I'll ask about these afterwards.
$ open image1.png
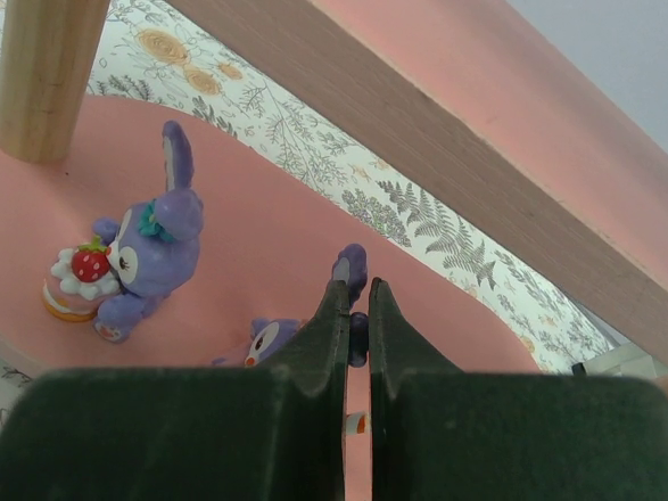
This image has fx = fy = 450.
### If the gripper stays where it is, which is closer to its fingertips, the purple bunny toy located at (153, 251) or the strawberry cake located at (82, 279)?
the purple bunny toy

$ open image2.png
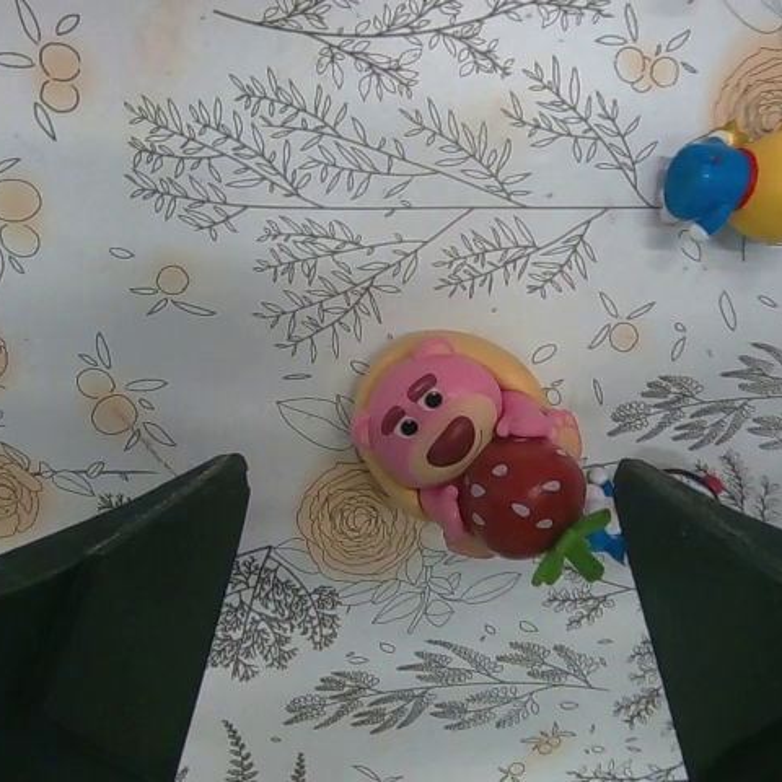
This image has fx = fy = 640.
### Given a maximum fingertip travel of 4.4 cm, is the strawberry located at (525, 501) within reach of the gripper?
yes

